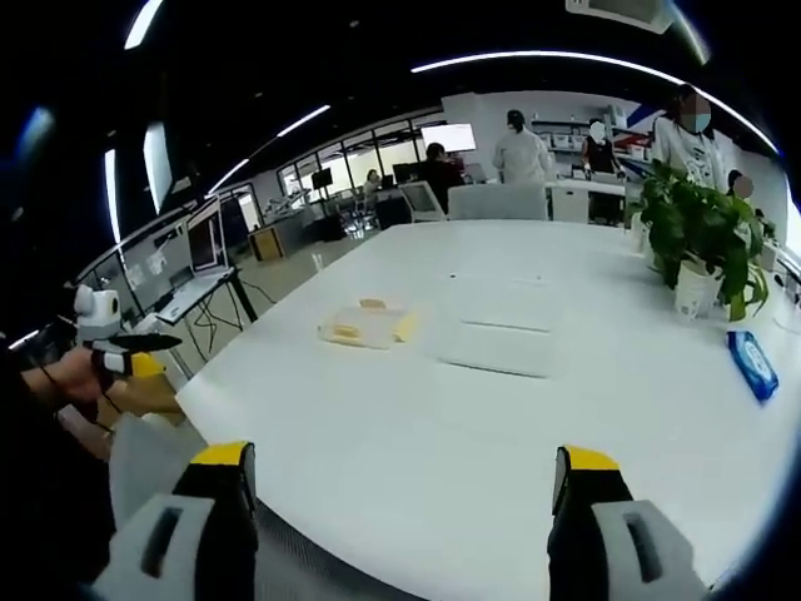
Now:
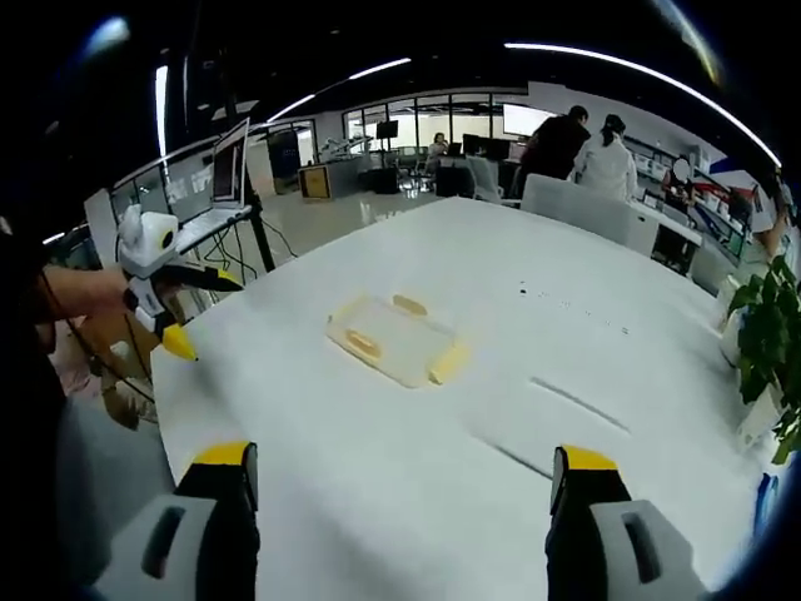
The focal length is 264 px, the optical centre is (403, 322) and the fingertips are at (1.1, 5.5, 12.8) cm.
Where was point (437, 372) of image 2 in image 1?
[401, 334]
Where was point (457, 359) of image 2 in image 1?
[412, 323]
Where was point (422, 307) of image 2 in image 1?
[382, 302]
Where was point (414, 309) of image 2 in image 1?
[376, 305]
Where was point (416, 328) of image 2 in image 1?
[379, 316]
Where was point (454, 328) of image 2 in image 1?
[406, 309]
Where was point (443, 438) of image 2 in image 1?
[412, 367]
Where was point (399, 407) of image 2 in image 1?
[379, 360]
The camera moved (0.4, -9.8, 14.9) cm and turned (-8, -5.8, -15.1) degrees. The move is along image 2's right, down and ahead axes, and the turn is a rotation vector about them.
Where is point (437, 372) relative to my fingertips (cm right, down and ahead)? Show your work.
In image 1: (401, 334)
Lens distortion: small
Without the rotation = (401, 334) rotated by (8, 5.8, 15.1) degrees = (429, 300)
Disparity in y = 300 - 372 = -72 px
Pixels from centre = 300 - 322 = -22 px
Depth = (focal length * move down - pixels from centre * move ahead) / disparity = (264 * (-9.8) - (-22) * 14.9) / (-72) = (-2587.2 - (-327.8)) / (-72) = -2259.4 / (-72) = 31.4 cm
Right of the camera ≈ 4.2 cm
Down from the camera ≈ 6.1 cm
Offset = (right, down, depth) - fingertips = (4.2, 6.1, 31.4) - (1.1, 5.5, 12.8) = (3.1, 0.6, 18.6) cm
If I closed now, would that point be between the fingertips? no
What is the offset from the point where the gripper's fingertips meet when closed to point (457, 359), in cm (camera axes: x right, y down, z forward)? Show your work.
In image 1: (412, 323)
Lens distortion: small
Without the rotation = (412, 323) rotated by (8, 5.8, 15.1) degrees = (443, 292)
Disparity in y = 292 - 359 = -67 px
Pixels from centre = 292 - 322 = -30 px
Depth = (focal length * move down - pixels from centre * move ahead) / disparity = (264 * (-9.8) - (-30) * 14.9) / (-67) = (-2587.2 - (-447)) / (-67) = -2140.2 / (-67) = 31.9 cm
Right of the camera ≈ 6.7 cm
Down from the camera ≈ 4.5 cm
Offset = (right, down, depth) - fingertips = (6.7, 4.5, 31.9) - (1.1, 5.5, 12.8) = (5.6, -1.0, 19.1) cm
If I closed now, would that point be between the fingertips? no
